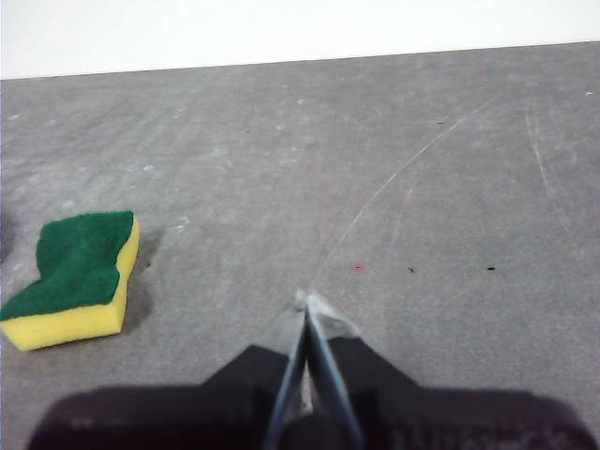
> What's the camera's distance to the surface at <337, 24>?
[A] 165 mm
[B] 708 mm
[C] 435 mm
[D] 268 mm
B
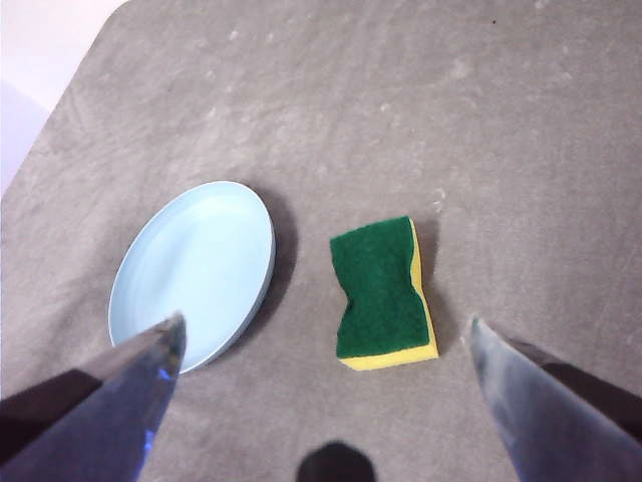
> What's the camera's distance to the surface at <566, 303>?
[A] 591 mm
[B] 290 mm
B
